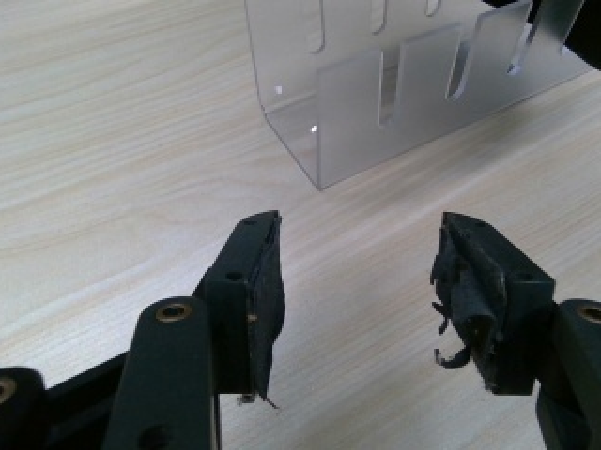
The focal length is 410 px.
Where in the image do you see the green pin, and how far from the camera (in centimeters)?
There isn't a green pin in this view.
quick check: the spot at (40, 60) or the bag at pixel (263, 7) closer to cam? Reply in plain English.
I don't see any bag in this image.
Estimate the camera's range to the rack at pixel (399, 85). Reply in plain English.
About 17.1 cm from the camera.
